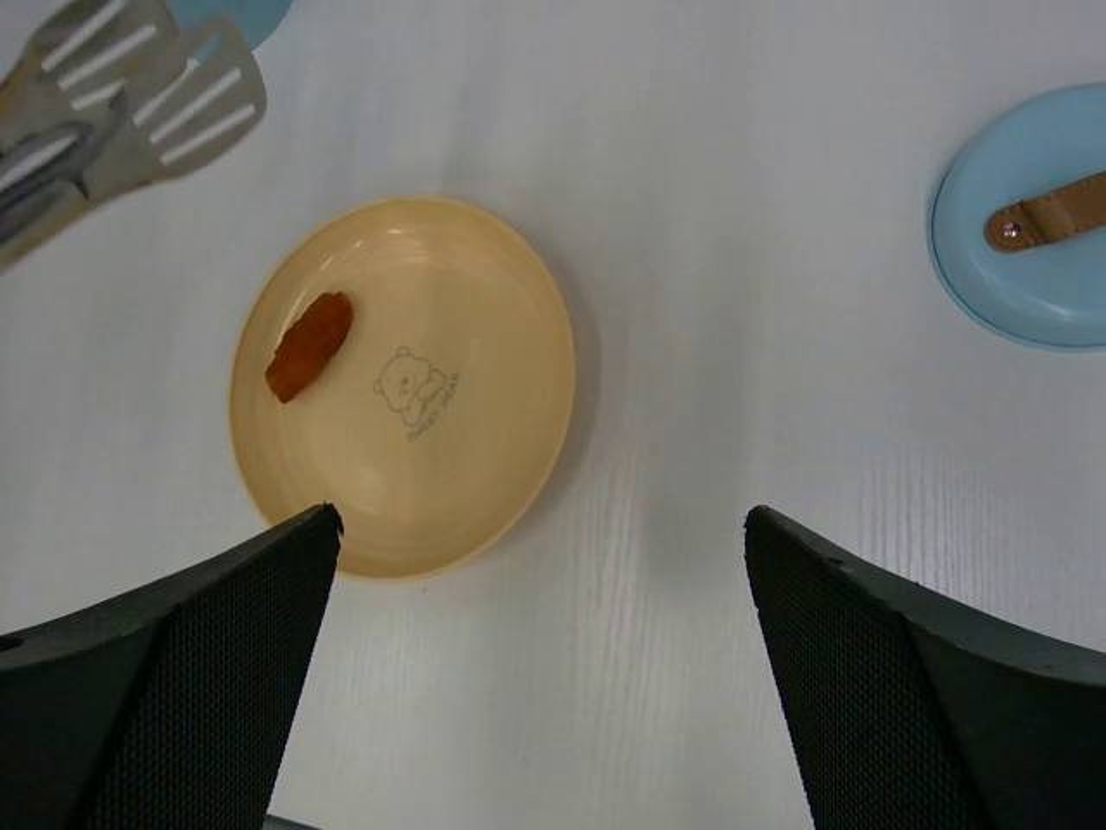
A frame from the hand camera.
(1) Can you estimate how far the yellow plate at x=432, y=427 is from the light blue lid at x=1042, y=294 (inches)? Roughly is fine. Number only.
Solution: 11
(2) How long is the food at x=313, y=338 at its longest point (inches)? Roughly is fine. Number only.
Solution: 3
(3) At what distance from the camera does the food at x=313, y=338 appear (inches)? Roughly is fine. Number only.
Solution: 15
